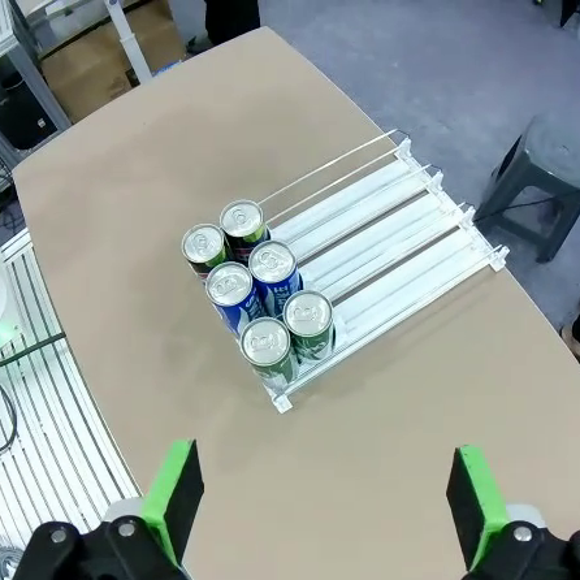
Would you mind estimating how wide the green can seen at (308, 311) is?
4.7 cm

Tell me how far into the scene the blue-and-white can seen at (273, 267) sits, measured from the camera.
49.9 cm

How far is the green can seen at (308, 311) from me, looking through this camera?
48.4 cm

